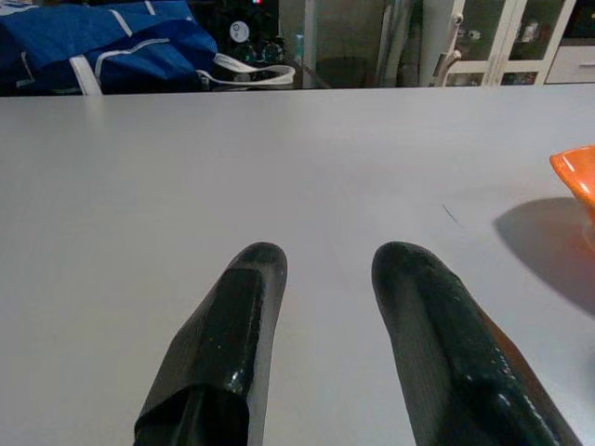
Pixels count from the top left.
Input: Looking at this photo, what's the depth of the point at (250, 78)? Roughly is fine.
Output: 76cm
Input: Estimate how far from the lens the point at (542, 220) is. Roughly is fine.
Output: 33cm
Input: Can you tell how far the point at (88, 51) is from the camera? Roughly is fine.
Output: 63cm
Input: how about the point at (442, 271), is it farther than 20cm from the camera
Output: nope
